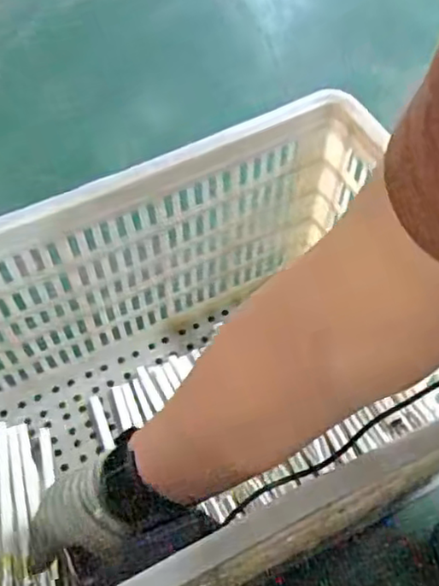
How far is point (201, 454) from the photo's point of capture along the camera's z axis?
0.401m

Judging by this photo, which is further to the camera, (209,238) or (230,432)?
(209,238)

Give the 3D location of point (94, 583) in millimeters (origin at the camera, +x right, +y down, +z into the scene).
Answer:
(-108, 250, 542)

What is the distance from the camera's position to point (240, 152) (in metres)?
0.540

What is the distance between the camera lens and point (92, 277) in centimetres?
57.9

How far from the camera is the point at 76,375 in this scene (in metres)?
0.682

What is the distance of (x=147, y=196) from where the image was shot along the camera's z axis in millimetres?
524

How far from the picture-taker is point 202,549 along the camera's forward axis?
0.358 m

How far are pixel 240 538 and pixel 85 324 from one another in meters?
0.335

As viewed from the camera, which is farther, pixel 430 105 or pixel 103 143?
pixel 103 143

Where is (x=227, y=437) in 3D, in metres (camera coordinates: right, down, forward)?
(0.004, 0.088, 0.388)

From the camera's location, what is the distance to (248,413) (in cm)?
37.4

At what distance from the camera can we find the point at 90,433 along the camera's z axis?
2.119 feet

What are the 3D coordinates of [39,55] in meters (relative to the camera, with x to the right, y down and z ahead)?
(-0.281, -0.370, 0.977)

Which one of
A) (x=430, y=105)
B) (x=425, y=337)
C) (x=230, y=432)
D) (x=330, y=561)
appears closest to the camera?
(x=430, y=105)

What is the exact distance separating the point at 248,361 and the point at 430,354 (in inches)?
3.78

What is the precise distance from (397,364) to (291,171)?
12.37 inches

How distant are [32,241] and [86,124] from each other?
616 millimetres

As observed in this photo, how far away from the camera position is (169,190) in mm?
530

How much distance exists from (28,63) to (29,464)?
0.623 meters

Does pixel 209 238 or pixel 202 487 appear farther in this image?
pixel 209 238

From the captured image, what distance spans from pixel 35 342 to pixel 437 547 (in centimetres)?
43.1

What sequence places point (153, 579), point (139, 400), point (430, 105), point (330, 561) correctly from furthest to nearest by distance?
1. point (139, 400)
2. point (330, 561)
3. point (153, 579)
4. point (430, 105)
